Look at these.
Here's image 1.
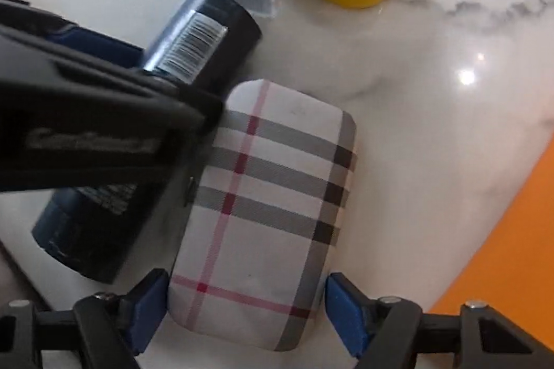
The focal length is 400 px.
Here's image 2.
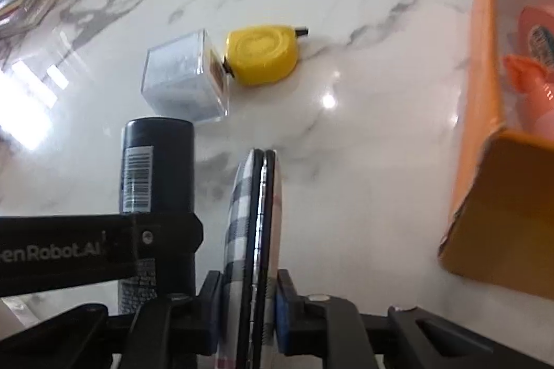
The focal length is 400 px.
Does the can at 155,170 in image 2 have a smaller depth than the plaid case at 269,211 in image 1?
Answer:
No
